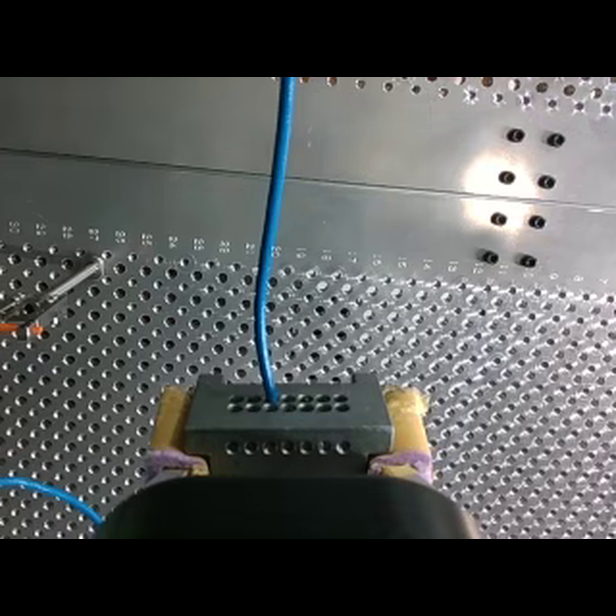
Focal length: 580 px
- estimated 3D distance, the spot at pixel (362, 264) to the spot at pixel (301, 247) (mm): 50
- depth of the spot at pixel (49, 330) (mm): 459
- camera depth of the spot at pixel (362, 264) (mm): 458
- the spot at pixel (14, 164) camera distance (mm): 423
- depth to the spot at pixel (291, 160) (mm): 433
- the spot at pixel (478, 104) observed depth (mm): 429
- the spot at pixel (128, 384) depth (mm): 475
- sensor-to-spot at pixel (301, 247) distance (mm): 451
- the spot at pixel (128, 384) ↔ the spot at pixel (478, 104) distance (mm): 346
